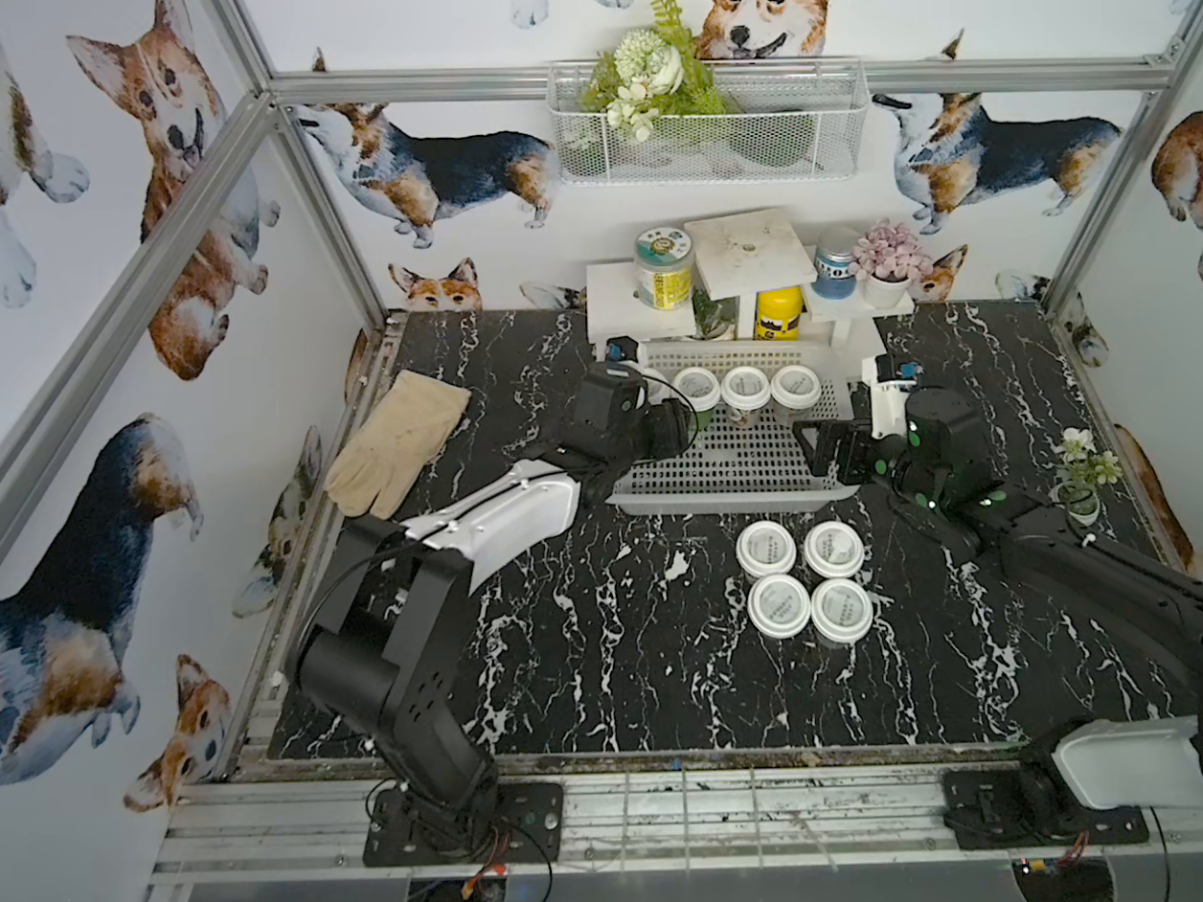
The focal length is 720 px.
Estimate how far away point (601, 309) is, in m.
1.028
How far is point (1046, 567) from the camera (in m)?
0.579
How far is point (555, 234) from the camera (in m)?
1.139
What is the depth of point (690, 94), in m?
0.818
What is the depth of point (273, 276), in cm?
94.9
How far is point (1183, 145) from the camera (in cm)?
96.5
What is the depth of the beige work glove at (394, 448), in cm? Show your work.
Physical size ≈ 24.7 cm
Endpoints: (342, 515), (446, 381)
Size in pixels = √((446 - 342)² + (515 - 381)²) = 170 px
Depth = focal length × physical size / size in pixels = 720 × 24.7 / 170 = 104.6 cm
